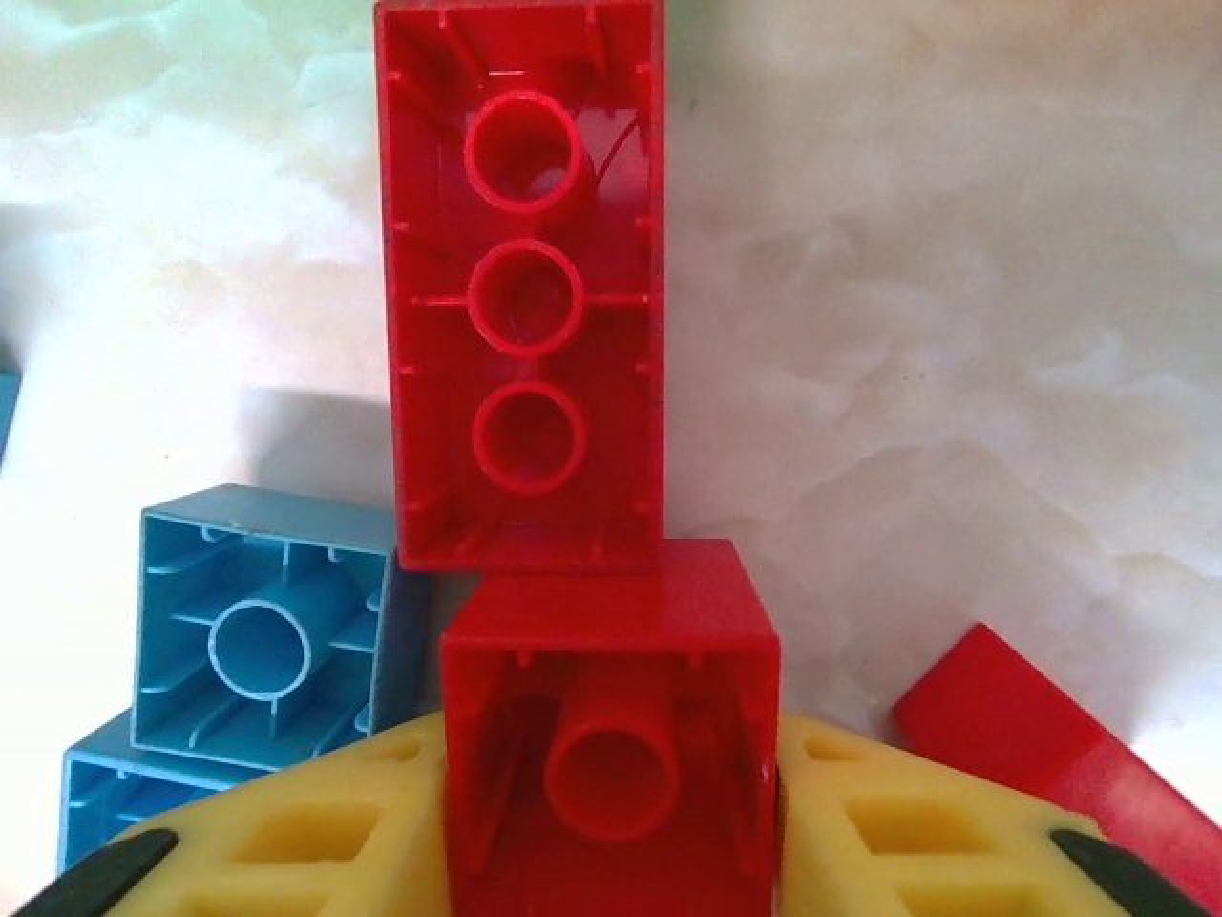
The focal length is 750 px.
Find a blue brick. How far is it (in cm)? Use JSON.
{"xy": [281, 619], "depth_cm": 10.2}
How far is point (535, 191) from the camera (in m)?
0.099
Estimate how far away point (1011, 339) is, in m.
0.104
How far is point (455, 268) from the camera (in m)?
0.097
